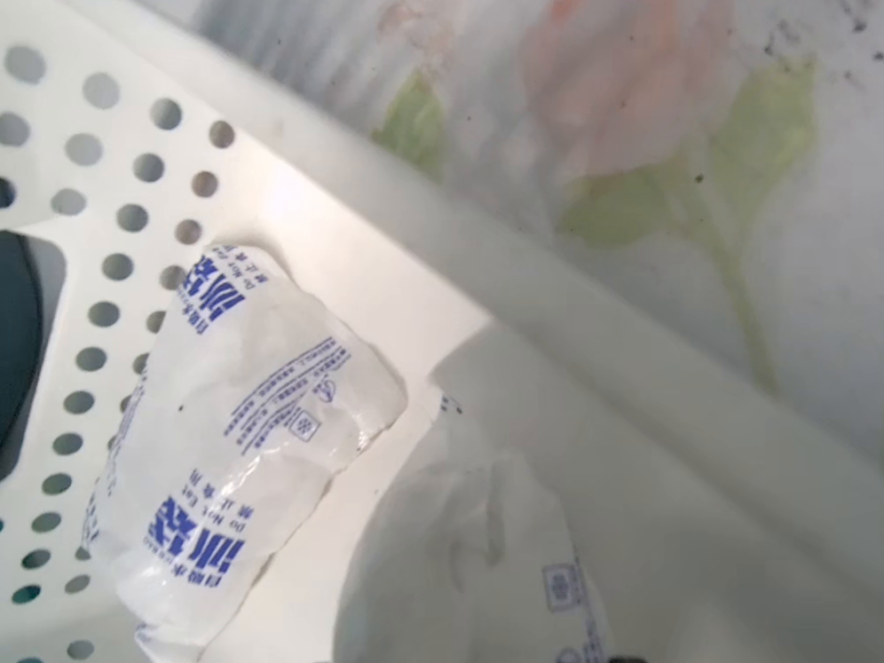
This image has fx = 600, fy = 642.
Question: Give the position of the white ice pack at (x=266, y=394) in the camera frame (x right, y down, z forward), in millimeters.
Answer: (-50, 12, 154)

